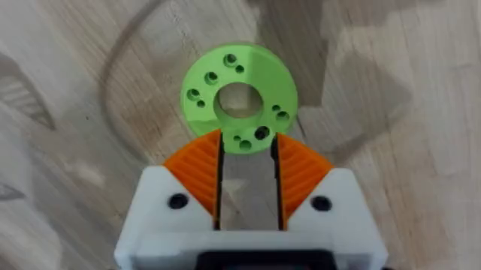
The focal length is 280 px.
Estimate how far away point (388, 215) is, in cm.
27.3
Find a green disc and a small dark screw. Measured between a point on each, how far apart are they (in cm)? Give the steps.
Green disc: at (244, 63), depth: about 19.2 cm
Small dark screw: at (179, 199), depth: about 14.6 cm
Offset in the image plane: about 9.1 cm
Depth offset = 19.2 - 14.6 = 4.6 cm
Distance = sqrt(offset in the image plane^2 + depth offset^2) = sqrt(9.1^2 + 4.6^2) = 10.2 cm
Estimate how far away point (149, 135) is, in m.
0.245
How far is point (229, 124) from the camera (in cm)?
22.1
